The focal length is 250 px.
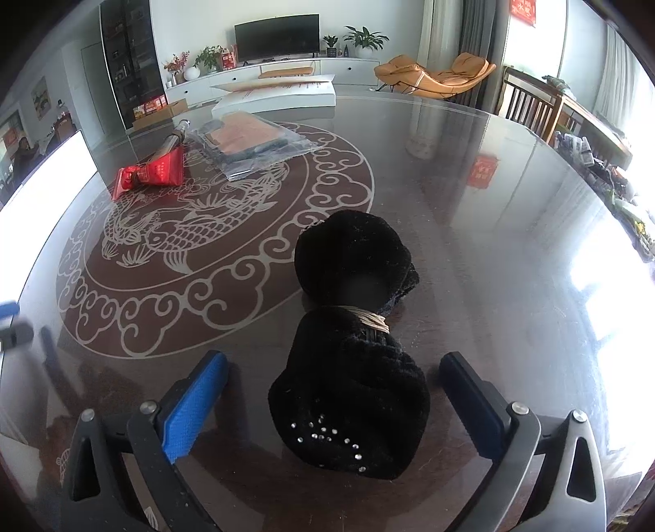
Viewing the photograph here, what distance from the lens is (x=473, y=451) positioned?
0.299 ft

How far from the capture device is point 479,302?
142 millimetres

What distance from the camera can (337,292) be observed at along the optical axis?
0.109m

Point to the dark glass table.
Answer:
[491, 229]

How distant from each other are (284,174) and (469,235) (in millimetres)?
172

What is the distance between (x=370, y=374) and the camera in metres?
0.082

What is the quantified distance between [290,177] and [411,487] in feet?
0.798

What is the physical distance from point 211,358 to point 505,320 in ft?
0.560

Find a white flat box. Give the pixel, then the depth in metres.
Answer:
(274, 96), 0.342 metres

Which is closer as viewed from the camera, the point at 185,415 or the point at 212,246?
the point at 185,415

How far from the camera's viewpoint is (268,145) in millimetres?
239

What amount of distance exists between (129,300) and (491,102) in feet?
9.333

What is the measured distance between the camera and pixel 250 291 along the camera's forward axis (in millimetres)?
146

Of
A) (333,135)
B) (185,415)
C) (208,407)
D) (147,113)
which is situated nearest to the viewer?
(185,415)

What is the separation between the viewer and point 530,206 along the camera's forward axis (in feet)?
0.690

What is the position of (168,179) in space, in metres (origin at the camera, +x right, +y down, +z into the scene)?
(-0.172, -0.108, 0.211)

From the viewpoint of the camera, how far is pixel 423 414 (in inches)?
2.94

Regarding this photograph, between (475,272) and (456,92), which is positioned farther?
(456,92)

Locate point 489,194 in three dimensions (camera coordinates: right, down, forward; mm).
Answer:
(165, -90, 214)
